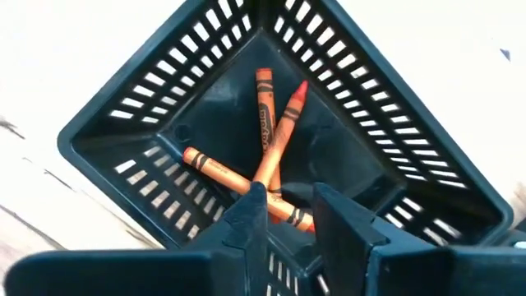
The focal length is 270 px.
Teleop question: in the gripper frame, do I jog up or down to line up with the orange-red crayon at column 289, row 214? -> Down.
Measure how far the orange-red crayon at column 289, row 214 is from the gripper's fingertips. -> 36 mm.
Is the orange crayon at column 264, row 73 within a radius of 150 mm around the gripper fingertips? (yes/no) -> Yes.
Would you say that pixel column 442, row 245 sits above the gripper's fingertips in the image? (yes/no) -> No.
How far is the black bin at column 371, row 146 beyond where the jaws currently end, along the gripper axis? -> 50 mm.
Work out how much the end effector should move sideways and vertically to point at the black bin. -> Right: 50 mm and up: 2 mm.
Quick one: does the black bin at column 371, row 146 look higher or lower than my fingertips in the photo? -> Higher.
